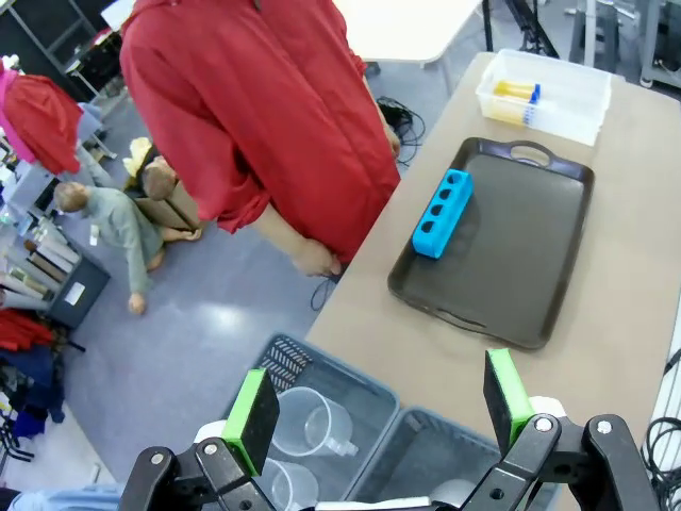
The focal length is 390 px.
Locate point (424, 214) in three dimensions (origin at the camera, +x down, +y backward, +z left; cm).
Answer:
(-8.9, -71.7, -15.2)

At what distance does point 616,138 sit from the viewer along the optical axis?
2.191ft

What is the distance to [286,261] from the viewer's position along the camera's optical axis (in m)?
1.977

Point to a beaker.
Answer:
(313,421)

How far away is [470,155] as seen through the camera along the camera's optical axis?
0.764 meters

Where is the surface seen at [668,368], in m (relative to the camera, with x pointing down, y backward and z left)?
(0.204, -0.527, -0.619)

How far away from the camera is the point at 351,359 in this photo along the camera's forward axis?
2.098 feet

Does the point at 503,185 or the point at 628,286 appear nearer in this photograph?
the point at 628,286

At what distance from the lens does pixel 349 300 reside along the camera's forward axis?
69.7 cm

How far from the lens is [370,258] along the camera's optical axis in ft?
2.382

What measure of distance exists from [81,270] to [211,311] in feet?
3.797

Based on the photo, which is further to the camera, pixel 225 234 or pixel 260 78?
pixel 225 234

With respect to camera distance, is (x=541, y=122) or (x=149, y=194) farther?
(x=149, y=194)

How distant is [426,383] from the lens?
1.902 ft

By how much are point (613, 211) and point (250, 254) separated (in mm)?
1805

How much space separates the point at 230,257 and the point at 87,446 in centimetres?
151.2

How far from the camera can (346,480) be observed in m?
0.531

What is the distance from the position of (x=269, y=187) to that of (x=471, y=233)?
1.270ft
